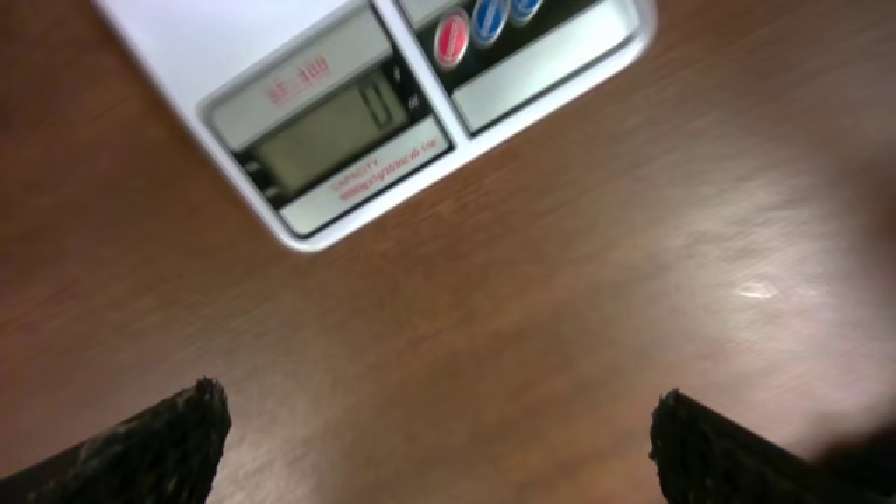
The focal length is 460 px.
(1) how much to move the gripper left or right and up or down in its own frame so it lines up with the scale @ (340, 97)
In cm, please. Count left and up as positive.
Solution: [3.6, 5.2]
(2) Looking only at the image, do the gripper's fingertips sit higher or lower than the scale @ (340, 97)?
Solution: lower
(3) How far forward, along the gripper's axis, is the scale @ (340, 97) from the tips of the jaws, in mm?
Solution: 90
